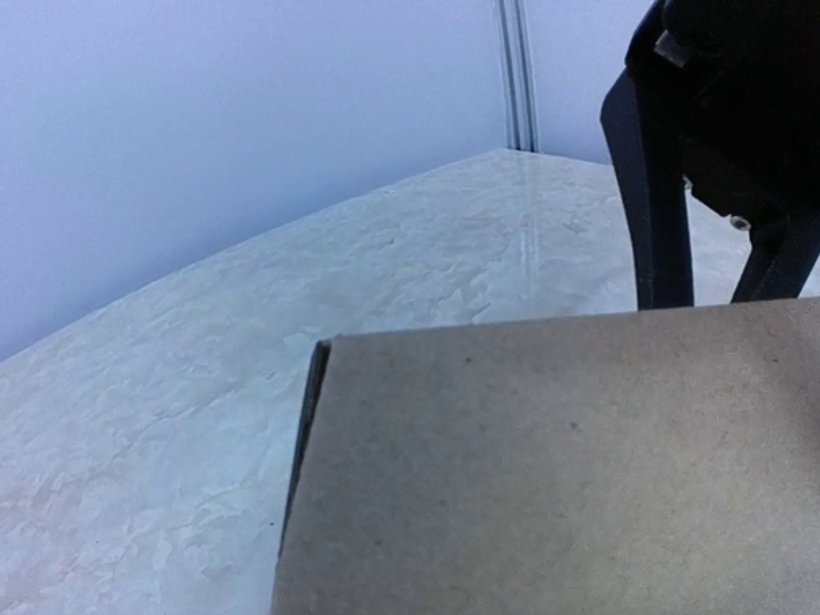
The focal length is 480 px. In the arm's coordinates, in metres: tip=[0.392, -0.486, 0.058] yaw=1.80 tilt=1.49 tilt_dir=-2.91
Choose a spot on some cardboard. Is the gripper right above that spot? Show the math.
Cardboard: at (550, 487)
Where the gripper would land: (408, 561)
Error right in the image ≈ 0.022 m
Error up in the image ≈ -0.024 m (as if seen from straight overhead; perspective puts the point's pixel above the landing spot)
Image right, in the arm's axes = (cos(yaw), sin(yaw)) = (cos(1.80), sin(1.80)) = (-0.227, 0.974)
Image up, in the arm's axes = (-sin(yaw), cos(yaw)) = (-0.974, -0.227)
Move = error right · image right + error up · image up = 0.022 · (-0.227, 0.974) + (-0.024) · (-0.974, -0.227) = (0.018, 0.027) m
Goal = tip + move = (0.392, -0.486) + (0.018, 0.027) = (0.410, -0.459) m
Length of the move = √(0.018² + 0.027²) = 0.032 m
Lined up (within 0.02 m)? 0.032 ≥ 0.02, so no
